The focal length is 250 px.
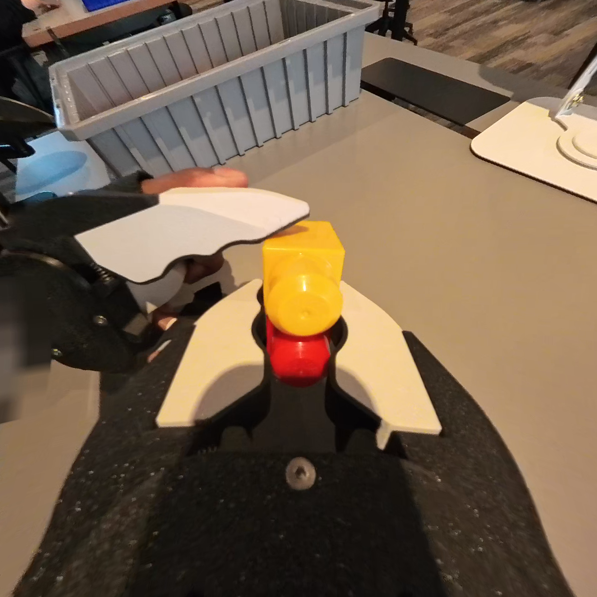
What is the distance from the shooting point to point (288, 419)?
0.186 metres

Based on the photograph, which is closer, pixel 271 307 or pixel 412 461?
pixel 412 461

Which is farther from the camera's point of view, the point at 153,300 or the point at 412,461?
the point at 153,300

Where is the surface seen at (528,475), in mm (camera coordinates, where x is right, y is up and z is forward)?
(140, -108, 153)

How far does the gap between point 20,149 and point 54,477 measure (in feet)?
1.495

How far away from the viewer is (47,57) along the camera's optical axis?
1.297 meters

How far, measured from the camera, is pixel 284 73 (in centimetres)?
32.9

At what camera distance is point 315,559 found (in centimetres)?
4.0

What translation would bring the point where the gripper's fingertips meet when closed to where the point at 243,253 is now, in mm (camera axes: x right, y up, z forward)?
(-61, 42, 132)

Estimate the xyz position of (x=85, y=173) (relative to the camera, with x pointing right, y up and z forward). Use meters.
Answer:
(-0.348, 0.203, 0.408)

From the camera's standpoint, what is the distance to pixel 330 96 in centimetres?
38.4

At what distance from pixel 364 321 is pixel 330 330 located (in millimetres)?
17

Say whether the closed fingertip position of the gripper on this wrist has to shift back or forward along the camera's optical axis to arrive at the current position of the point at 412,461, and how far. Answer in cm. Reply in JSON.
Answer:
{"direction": "back", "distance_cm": 8.8}

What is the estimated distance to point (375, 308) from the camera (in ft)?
0.349

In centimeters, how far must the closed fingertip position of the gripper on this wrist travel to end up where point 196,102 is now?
29.9

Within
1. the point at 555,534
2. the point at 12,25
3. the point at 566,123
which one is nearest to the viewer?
the point at 555,534

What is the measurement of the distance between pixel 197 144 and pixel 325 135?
183mm

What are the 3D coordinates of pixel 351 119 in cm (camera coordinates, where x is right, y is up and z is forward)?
(8.1, 27.6, 38.6)

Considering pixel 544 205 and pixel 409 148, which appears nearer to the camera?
pixel 544 205

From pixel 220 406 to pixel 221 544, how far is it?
0.094 ft

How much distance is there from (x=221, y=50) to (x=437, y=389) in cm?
64.9

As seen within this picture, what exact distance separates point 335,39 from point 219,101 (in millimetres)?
179

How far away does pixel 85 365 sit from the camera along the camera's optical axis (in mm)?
137

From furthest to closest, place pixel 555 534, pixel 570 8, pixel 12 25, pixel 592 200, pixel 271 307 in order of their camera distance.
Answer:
pixel 570 8 → pixel 12 25 → pixel 592 200 → pixel 555 534 → pixel 271 307

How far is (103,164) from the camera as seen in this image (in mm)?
417

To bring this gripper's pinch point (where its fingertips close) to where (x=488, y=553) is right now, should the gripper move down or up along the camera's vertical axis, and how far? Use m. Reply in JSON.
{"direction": "down", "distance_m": 0.050}

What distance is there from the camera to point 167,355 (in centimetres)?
8.0
